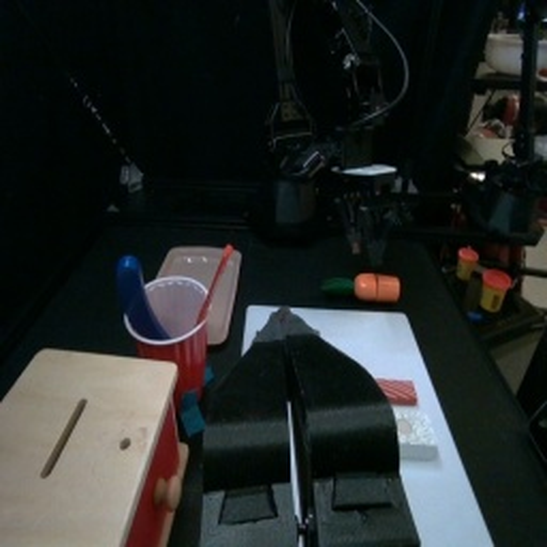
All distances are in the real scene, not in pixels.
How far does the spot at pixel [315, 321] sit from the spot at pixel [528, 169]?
44.4 cm
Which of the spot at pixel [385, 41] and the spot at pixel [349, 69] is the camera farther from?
The spot at pixel [385, 41]
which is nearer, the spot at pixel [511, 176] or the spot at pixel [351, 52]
The spot at pixel [351, 52]
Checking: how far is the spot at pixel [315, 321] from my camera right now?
55.6 cm
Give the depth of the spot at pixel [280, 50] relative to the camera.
62.3 cm
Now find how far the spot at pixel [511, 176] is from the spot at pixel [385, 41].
38.5 cm
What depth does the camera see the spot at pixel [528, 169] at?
60.0 cm
